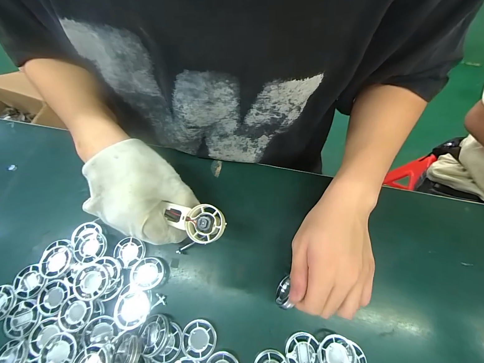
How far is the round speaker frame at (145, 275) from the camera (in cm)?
28.0
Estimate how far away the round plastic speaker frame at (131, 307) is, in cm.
26.0
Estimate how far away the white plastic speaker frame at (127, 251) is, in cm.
28.7
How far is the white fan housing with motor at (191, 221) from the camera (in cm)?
23.6
